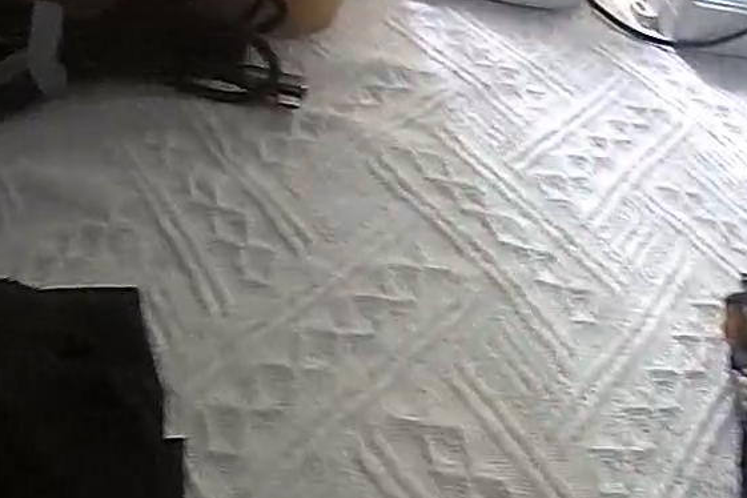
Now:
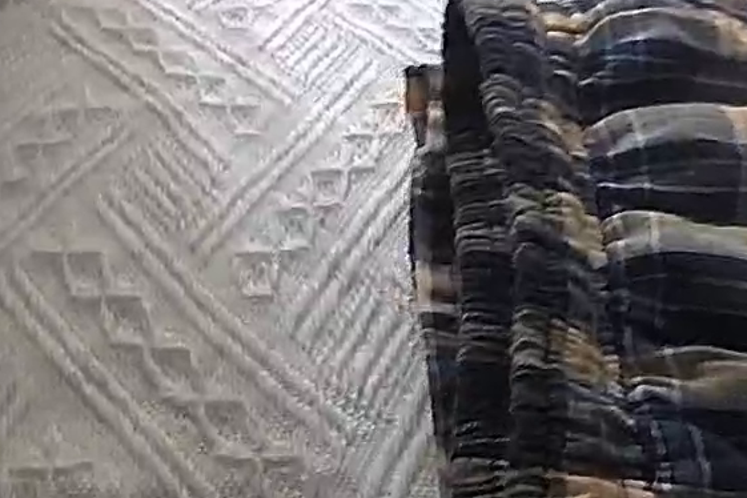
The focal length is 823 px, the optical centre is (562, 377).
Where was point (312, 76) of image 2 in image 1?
[636, 265]
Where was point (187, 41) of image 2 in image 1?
[512, 207]
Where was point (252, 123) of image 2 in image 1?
[588, 309]
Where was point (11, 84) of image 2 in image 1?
[338, 223]
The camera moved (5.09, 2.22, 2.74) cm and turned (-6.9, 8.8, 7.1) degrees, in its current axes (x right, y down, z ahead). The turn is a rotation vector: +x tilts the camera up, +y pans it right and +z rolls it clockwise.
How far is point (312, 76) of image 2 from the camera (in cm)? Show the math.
Match in image 1: (636, 265)
Lens distortion: too large to triangulate
Depth by eye: about 21.9 cm
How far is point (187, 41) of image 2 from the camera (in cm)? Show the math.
Match in image 1: (512, 207)
Lens distortion: too large to triangulate
Depth by eye: about 21.4 cm
